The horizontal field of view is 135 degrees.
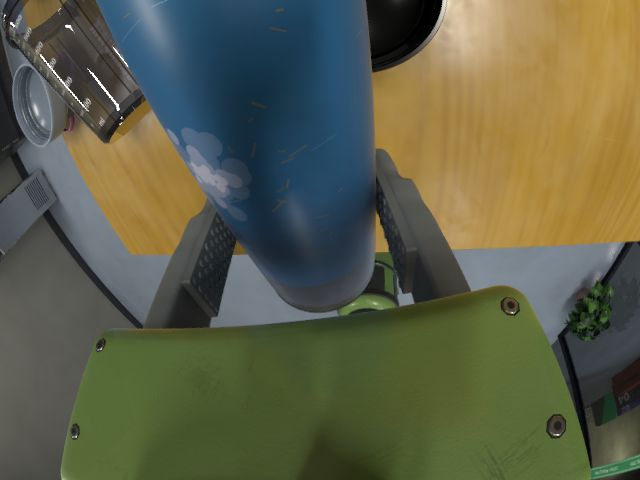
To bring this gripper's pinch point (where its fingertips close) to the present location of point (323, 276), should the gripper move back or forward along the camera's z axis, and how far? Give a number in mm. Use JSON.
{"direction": "back", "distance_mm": 25}

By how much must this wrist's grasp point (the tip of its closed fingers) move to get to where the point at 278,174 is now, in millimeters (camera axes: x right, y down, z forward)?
(-1, 18, -75)

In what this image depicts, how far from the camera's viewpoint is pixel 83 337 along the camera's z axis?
179.7 centimetres

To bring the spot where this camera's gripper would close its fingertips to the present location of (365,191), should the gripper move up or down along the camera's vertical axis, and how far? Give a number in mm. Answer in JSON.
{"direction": "down", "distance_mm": 18}

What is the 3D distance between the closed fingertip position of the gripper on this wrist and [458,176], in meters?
0.150

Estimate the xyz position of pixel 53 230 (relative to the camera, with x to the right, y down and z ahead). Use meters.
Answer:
(-2.339, -0.083, 1.571)

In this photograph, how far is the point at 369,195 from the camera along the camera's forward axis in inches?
3.87

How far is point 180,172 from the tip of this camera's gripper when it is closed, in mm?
175

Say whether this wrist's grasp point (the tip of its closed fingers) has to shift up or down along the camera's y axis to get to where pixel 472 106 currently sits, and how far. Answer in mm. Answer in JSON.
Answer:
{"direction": "up", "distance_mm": 68}

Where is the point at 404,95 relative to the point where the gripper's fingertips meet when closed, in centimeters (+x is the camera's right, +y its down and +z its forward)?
(7.2, -7.2, 3.4)

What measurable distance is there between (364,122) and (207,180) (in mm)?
48

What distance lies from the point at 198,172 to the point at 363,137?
0.049 m

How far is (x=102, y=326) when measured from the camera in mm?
2056

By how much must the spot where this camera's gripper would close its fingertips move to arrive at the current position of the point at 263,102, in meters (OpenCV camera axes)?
(-0.002, 0.007, -0.092)

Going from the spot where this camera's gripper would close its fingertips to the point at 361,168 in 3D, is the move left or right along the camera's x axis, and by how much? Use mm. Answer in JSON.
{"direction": "right", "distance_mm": 23}

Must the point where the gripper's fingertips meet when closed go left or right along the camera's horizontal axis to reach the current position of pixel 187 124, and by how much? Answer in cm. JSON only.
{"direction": "left", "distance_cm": 2.1}

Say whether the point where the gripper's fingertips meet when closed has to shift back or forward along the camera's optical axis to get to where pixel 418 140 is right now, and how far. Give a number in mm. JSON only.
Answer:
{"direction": "forward", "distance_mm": 56}

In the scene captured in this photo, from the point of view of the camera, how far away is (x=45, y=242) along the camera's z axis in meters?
1.491

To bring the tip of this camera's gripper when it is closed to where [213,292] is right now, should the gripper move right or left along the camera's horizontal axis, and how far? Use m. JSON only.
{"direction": "left", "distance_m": 0.030}

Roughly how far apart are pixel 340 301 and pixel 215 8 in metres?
0.139
